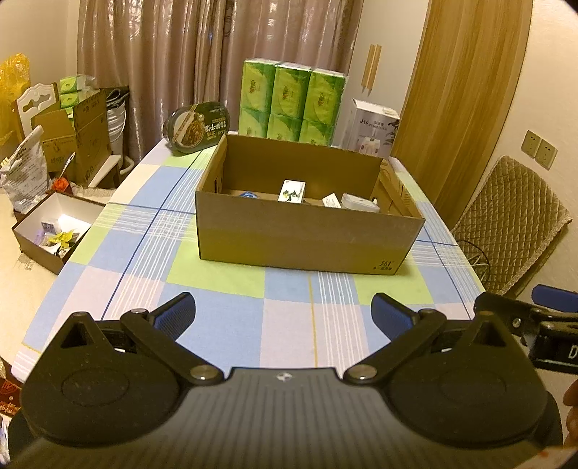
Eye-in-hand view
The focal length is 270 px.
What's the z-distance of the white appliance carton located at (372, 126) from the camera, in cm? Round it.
I'd say 68 centimeters.
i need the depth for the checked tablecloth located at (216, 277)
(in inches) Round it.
I'd estimate 15 inches.
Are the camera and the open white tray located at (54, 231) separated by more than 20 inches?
Yes.
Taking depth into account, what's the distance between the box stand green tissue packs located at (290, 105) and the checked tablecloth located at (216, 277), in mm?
That's roughly 451 millimeters.
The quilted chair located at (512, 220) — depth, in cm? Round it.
I'd estimate 71 centimeters.
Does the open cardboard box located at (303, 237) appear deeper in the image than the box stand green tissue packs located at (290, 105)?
No.
